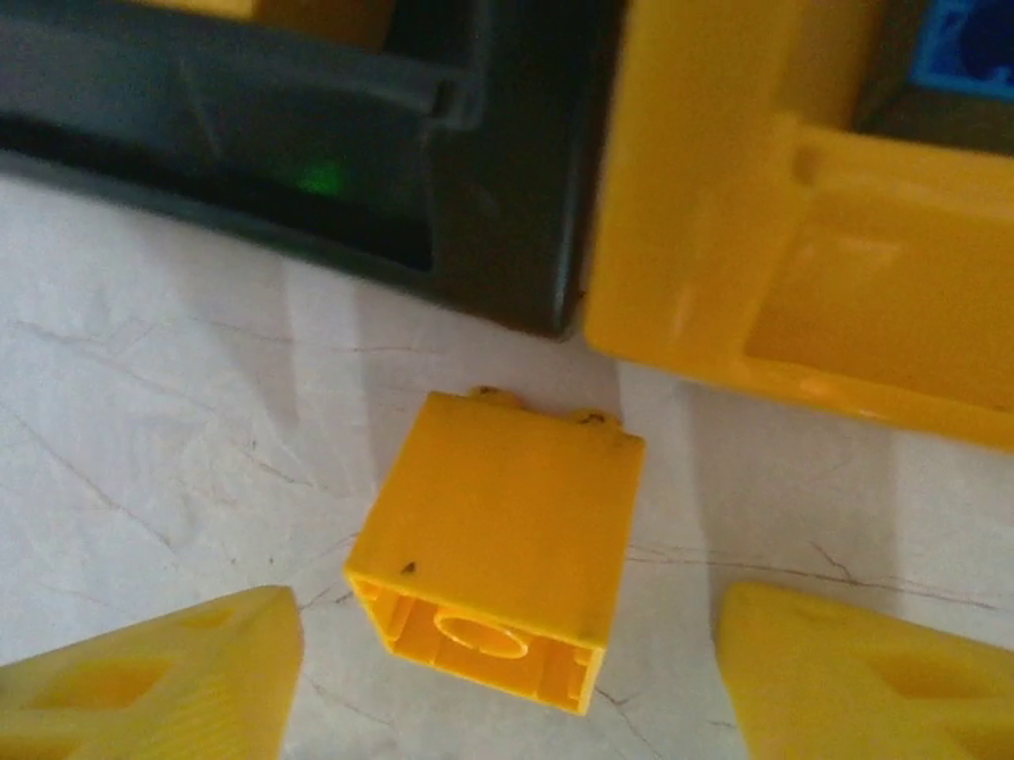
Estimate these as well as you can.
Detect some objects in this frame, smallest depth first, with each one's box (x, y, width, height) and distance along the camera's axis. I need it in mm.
- yellow plastic bin: [586, 0, 428, 450]; 48 mm
- black plastic bin: [0, 0, 623, 334]; 54 mm
- yellow toy brick: [345, 388, 300, 326]; 73 mm

